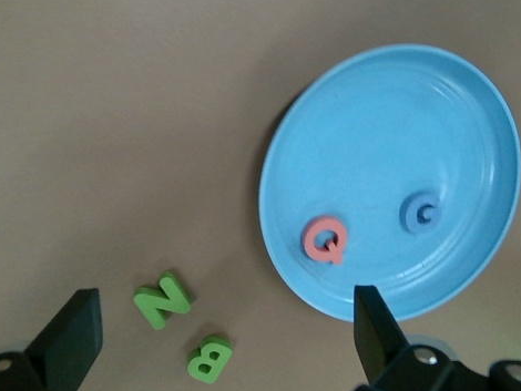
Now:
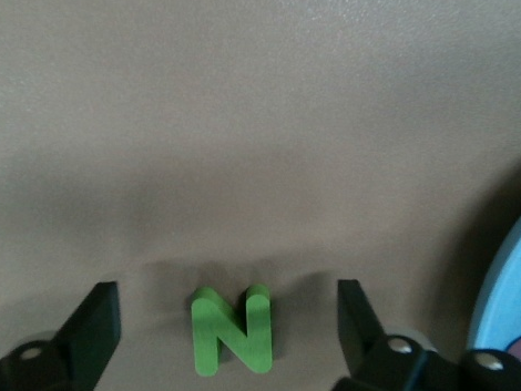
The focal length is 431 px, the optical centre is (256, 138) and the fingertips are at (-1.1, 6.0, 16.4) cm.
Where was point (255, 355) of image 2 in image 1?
[179, 305]
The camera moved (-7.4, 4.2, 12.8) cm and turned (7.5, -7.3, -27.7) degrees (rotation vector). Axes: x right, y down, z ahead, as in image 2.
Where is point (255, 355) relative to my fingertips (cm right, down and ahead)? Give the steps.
In image 1: (179, 305)
Lens distortion: small
With the camera's turn undone = (179, 305) rotated by (-7.5, 7.3, 27.7) degrees = (146, 321)
Disparity in x = 146 − 255 = -109 px
Pixels from centre = 146 − 256 = -110 px
Depth = (focal length × move right − pixels from centre × move ahead) ÷ disparity = (431 × (-7.4) − (-110) × 12.8) ÷ (-109) = (-3189.4 − (-1408)) ÷ (-109) = -1781.4 ÷ (-109) = 16.3 cm
Right of the camera = (x − centre x) × depth ÷ focal length = (255 − 256) × 16.3 ÷ 431 = 0.0 cm
Down from the camera = (y − centre y) × depth ÷ focal length = (355 − 138) × 16.3 ÷ 431 = 8.2 cm
From the fingertips = (right, down, depth) − fingertips = (0.0, 8.2, 16.3) − (-1.1, 6.0, 16.4) = (1.1, 2.2, -0.1) cm
Between the fingers? no
